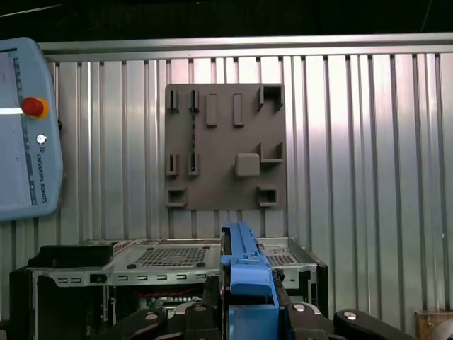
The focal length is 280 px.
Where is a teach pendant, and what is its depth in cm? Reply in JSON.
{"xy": [25, 127], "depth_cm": 45.1}
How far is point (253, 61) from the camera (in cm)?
49.2
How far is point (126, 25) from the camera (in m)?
1.291
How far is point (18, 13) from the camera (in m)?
1.171
